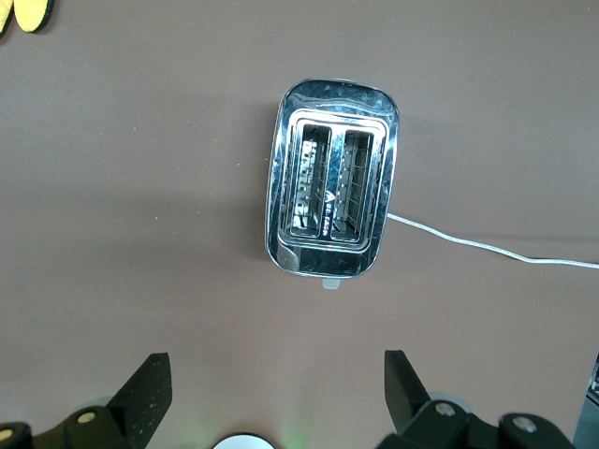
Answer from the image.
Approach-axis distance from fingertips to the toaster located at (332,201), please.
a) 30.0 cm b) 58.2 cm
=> a
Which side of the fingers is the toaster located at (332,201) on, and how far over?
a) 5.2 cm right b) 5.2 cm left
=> a
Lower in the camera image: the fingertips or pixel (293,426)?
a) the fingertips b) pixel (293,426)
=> b
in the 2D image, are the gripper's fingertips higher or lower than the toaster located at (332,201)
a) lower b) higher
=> a
